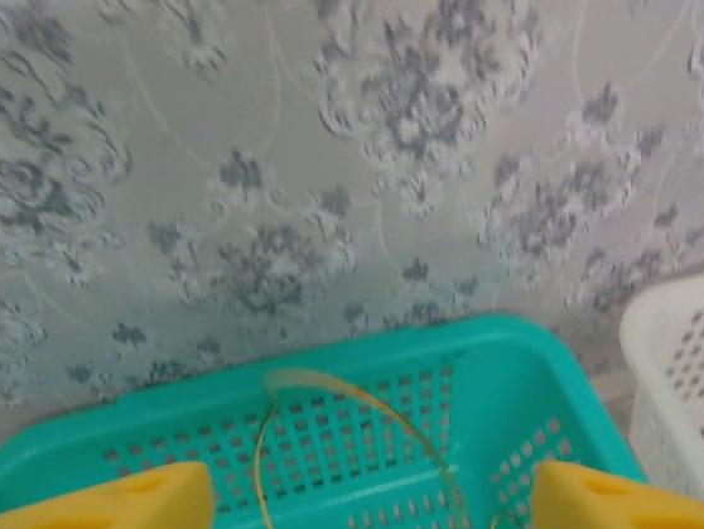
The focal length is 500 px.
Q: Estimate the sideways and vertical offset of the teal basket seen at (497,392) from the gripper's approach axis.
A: 0.063 m to the right, 0.074 m down
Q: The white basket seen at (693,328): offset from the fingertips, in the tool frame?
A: 0.168 m to the right, 0.050 m down, 0.157 m forward
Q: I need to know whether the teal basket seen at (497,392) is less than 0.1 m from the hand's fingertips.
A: no
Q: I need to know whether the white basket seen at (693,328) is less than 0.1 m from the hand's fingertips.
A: no
